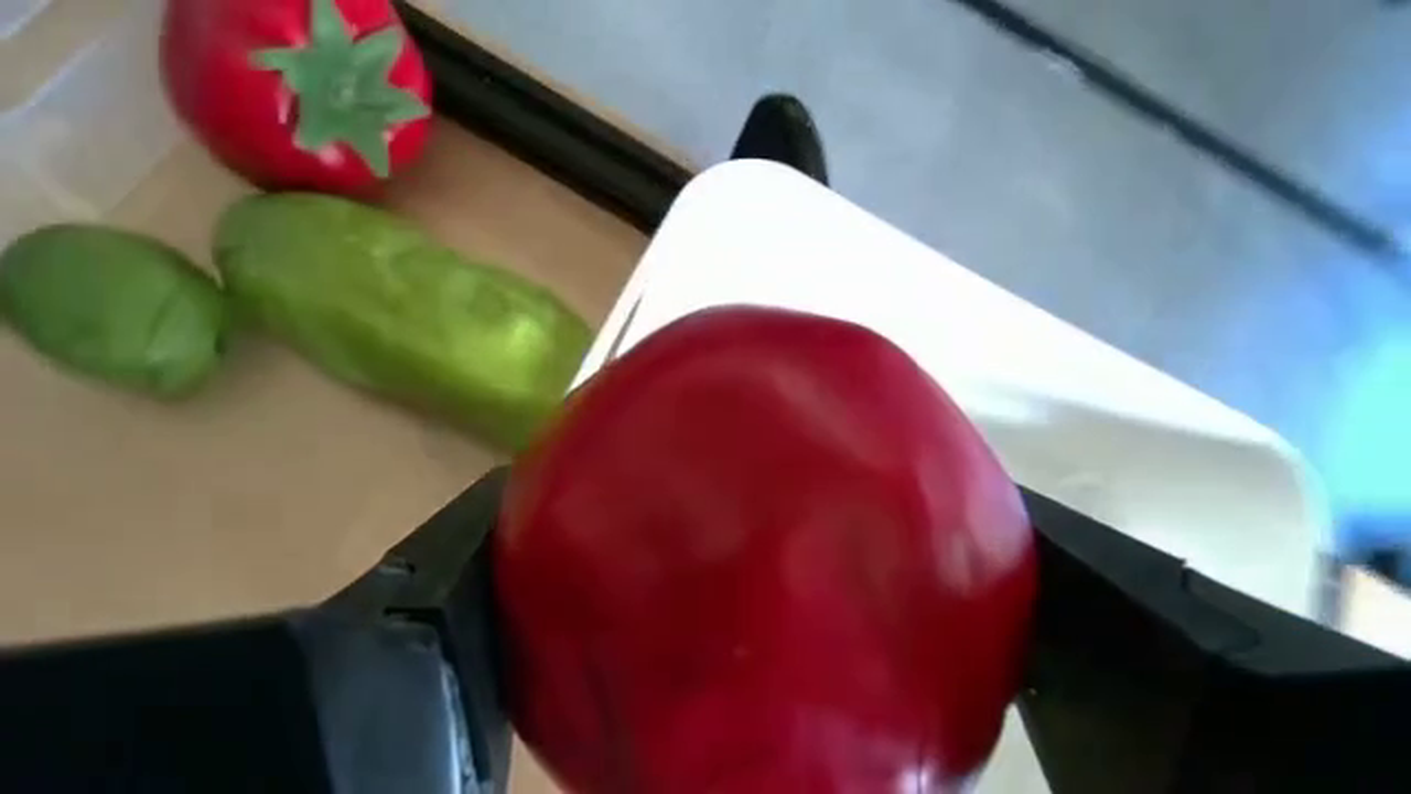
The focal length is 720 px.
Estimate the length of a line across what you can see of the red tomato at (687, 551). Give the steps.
Physical size: about 6.0 cm
Opposite edges: (494, 551), (1035, 551)
Size in pixels = 1035 - 494 = 541 px
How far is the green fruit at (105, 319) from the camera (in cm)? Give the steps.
Physical size: about 3.9 cm
Opposite edges: (88, 373), (134, 235)
Size in pixels = sqrt((134 - 88)^2 + (373 - 235)^2) = 145 px
Distance = focal length * physical size / size in pixels = 720 * 3.9 / 145 = 19.4 cm
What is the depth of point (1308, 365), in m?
1.429
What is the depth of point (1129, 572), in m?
0.077
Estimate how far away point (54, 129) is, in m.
0.230
